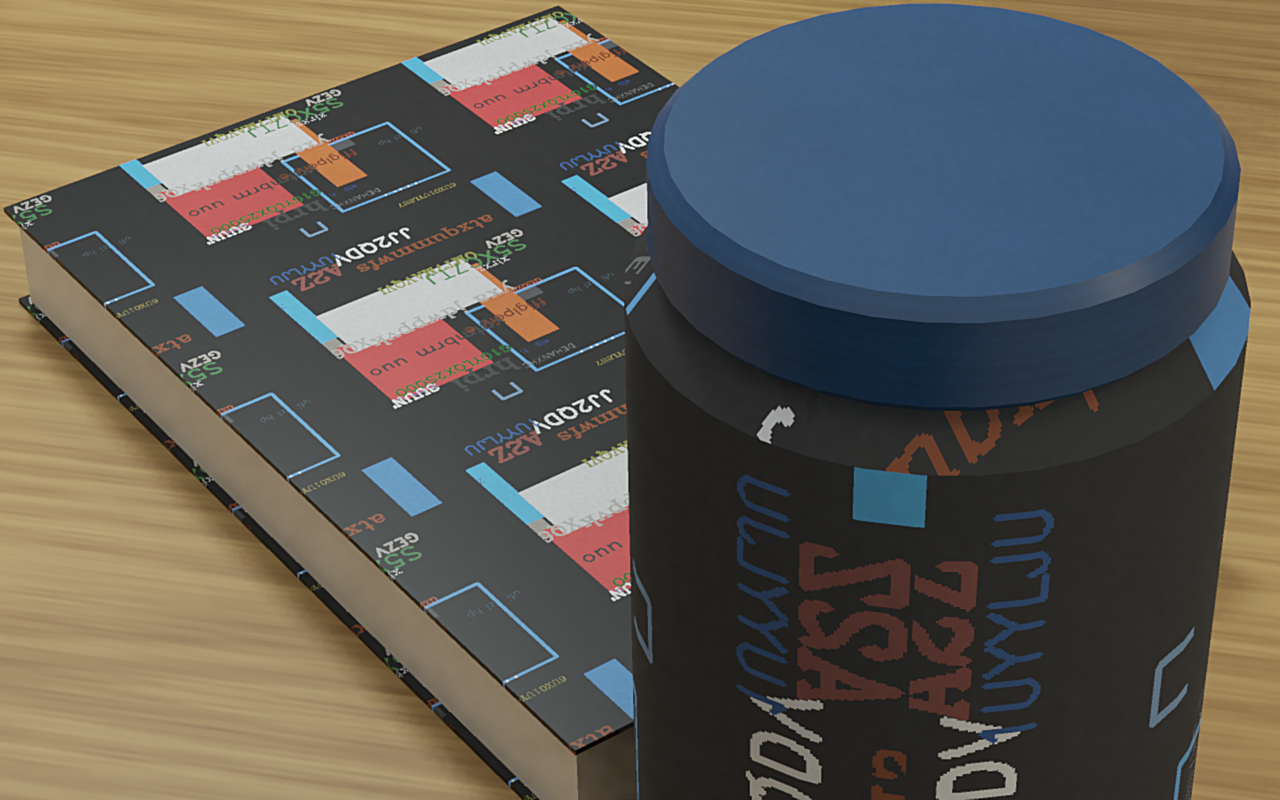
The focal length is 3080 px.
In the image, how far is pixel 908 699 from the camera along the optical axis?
0.350 meters

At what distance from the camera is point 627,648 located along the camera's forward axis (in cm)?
43.8

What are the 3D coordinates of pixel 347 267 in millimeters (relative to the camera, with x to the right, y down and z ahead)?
(-49, -22, 518)

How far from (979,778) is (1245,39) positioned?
29.5 centimetres

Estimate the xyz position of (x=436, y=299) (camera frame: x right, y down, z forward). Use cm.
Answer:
(-3.4, -1.7, 51.0)

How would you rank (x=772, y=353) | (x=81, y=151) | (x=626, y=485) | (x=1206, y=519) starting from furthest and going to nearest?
(x=81, y=151) → (x=626, y=485) → (x=1206, y=519) → (x=772, y=353)

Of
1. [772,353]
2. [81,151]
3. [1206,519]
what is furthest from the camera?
[81,151]

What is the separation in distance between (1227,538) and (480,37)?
0.586 feet

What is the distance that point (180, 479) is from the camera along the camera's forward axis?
505 millimetres

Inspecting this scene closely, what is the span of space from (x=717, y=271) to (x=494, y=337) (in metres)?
0.171

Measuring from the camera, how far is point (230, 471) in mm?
495

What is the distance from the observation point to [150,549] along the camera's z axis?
491 millimetres

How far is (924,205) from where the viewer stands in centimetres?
33.7

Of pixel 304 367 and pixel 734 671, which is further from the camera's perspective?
pixel 304 367

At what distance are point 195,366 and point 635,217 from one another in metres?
0.083

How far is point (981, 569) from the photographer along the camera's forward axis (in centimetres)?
33.9

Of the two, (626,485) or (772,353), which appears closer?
(772,353)

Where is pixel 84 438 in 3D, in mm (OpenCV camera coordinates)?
(-93, 6, 515)

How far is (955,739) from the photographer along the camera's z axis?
35.4cm

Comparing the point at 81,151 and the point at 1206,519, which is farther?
the point at 81,151

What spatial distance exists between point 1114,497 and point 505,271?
19.6cm

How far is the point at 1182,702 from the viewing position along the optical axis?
372mm

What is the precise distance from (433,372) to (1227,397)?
176 mm
